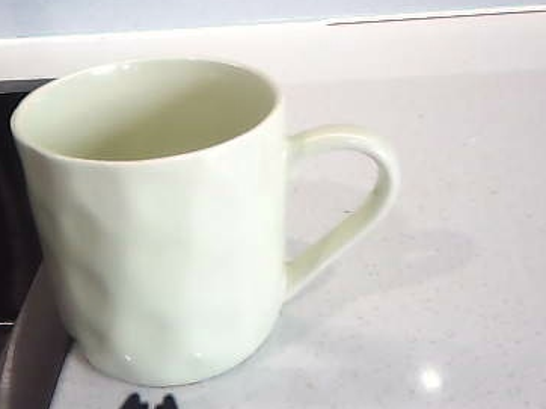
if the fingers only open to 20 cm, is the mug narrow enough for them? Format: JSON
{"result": true}

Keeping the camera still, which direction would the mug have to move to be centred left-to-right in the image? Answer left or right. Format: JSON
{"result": "right"}

